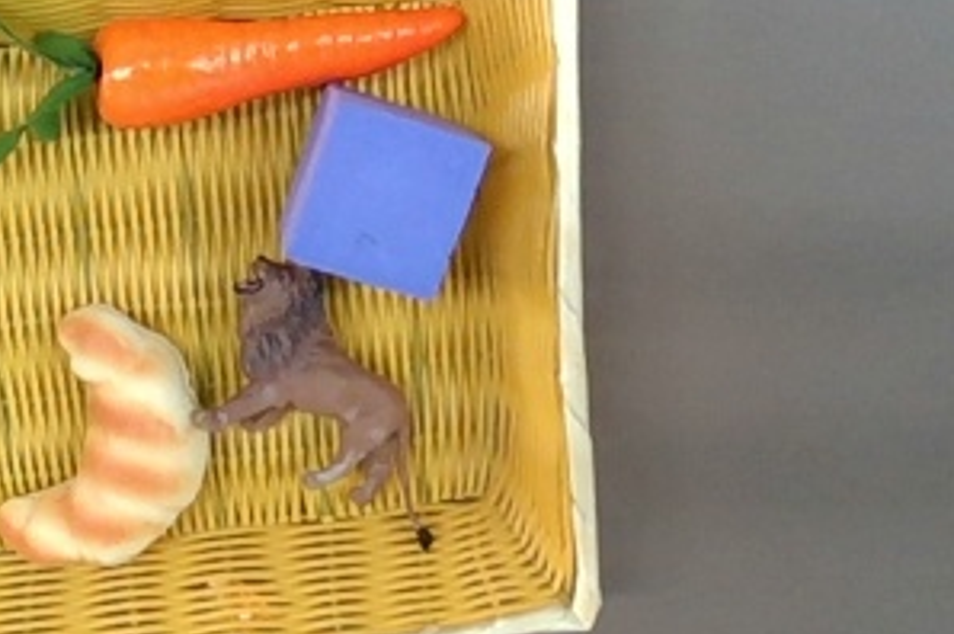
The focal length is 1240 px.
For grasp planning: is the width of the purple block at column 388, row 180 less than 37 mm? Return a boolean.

false

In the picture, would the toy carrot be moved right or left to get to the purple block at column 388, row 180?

right

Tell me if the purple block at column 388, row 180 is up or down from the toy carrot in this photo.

down

